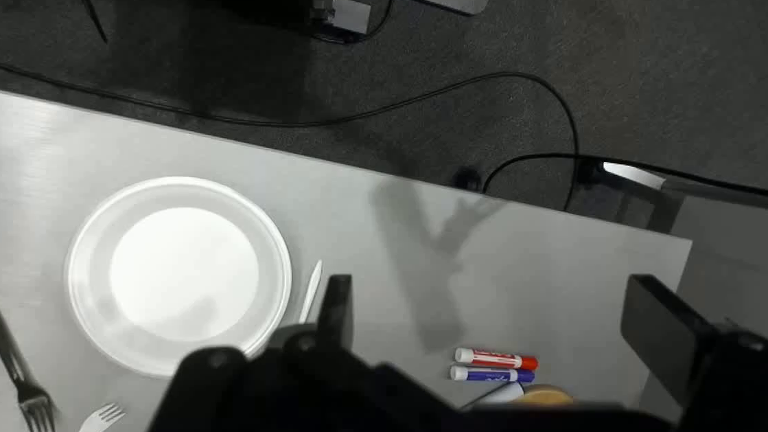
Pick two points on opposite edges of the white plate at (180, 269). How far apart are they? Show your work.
Real size ≈ 22.2 cm
Edge pixels: (70, 298), (286, 248)
Size in pixels = √((286 − 70)² + (298 − 248)²) = 222 px
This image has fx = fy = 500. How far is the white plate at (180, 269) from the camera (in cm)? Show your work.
Distance = focal length × real size ÷ size in pixels = 500 × 22.2 ÷ 222 = 50.0 cm
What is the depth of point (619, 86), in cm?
149.9
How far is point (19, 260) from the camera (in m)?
0.51
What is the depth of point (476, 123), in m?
1.41
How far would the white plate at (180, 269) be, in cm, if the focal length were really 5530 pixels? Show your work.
Distance = focal length × real size ÷ size in pixels = 5530 × 22.2 ÷ 222 = 553.0 cm
